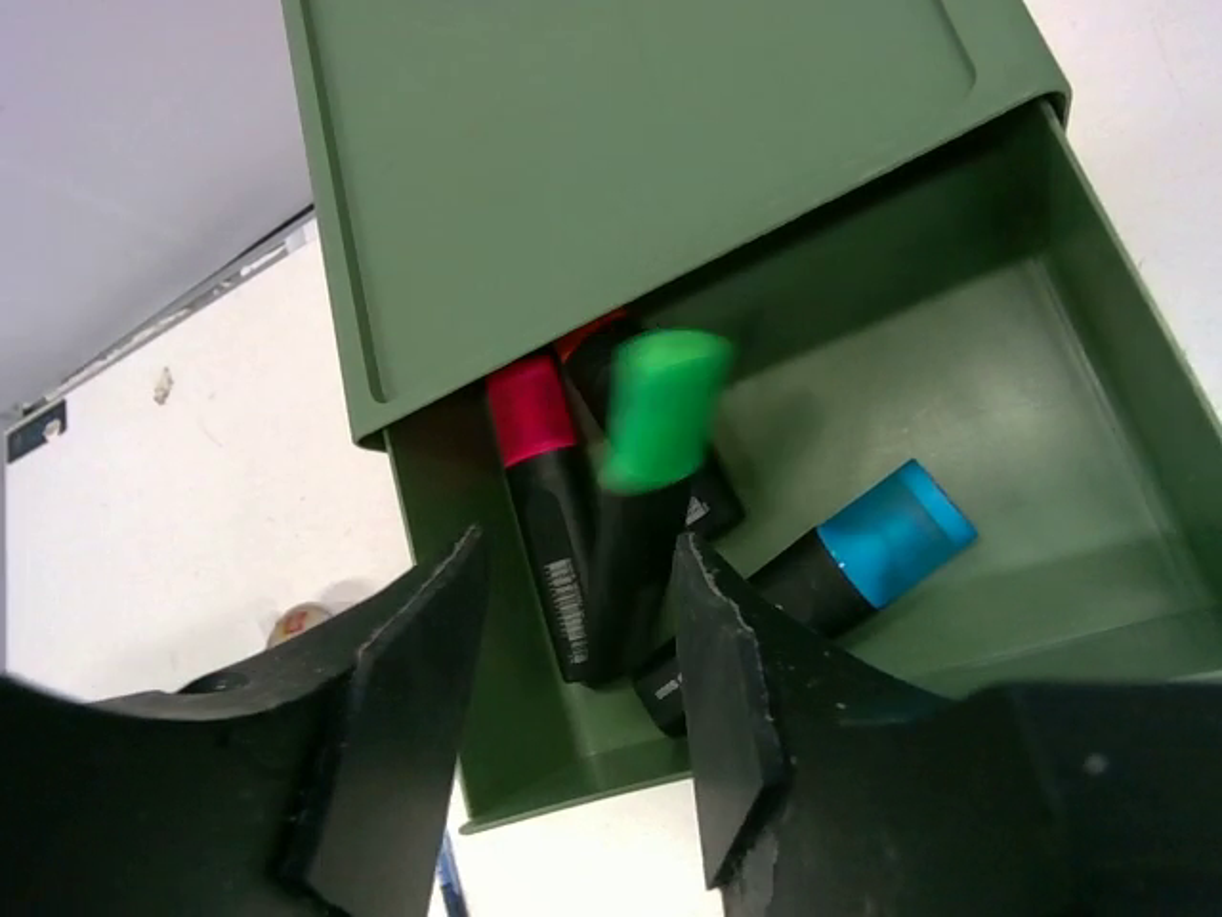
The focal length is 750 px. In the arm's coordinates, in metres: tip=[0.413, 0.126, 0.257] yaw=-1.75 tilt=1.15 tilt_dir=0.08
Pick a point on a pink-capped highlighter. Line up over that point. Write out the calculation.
Pink-capped highlighter: pixel (529, 411)
Where the gripper would land: (625, 559)
Gap right in the picture ≈ -0.061 m
Gap up in the picture ≈ 0.053 m
Picture right, in the arm's axes = (cos(yaw), sin(yaw)) = (cos(-1.75), sin(-1.75)) = (-0.178, -0.984)
Picture up, in the arm's axes = (-sin(yaw), cos(yaw)) = (0.984, -0.178)
Move = gap right × picture right + gap up × picture up = -0.061 × (-0.178, -0.984) + 0.053 × (0.984, -0.178) = (0.063, 0.051) m
Target = tip + move = (0.413, 0.126) + (0.063, 0.051) = (0.476, 0.177) m
Length of the move = √(0.063² + 0.051²) = 0.081 m
Lined up already (within 0.02 m)? 0.081 ≥ 0.02, so no
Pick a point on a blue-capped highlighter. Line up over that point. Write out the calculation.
Blue-capped highlighter: pixel (894, 535)
Where the gripper would land: (625, 559)
Gap right in the picture ≈ 0.047 m
Gap up in the picture ≈ 0.008 m
Picture right, in the arm's axes = (cos(yaw), sin(yaw)) = (cos(-1.75), sin(-1.75)) = (-0.178, -0.984)
Picture up, in the arm's axes = (-sin(yaw), cos(yaw)) = (0.984, -0.178)
Move = gap right × picture right + gap up × picture up = 0.047 × (-0.178, -0.984) + 0.008 × (0.984, -0.178) = (0.000, -0.048) m
Target = tip + move = (0.413, 0.126) + (0.000, -0.048) = (0.413, 0.078) m
Length of the move = √(0.000² + (-0.048)²) = 0.048 m
Lined up already (within 0.02 m)? 0.048 ≥ 0.02, so no
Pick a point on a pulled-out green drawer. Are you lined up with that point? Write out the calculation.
Pulled-out green drawer: pixel (993, 383)
Where the gripper would land: (625, 559)
Gap right in the picture ≈ 0.074 m
Gap up in the picture ≈ 0.048 m
Picture right, in the arm's axes = (cos(yaw), sin(yaw)) = (cos(-1.75), sin(-1.75)) = (-0.178, -0.984)
Picture up, in the arm's axes = (-sin(yaw), cos(yaw)) = (0.984, -0.178)
Move = gap right × picture right + gap up × picture up = 0.074 × (-0.178, -0.984) + 0.048 × (0.984, -0.178) = (0.034, -0.081) m
Target = tip + move = (0.413, 0.126) + (0.034, -0.081) = (0.447, 0.045) m
Length of the move = √(0.034² + (-0.081)²) = 0.088 m
Lined up (within 0.02 m)? 0.088 ≥ 0.02, so no
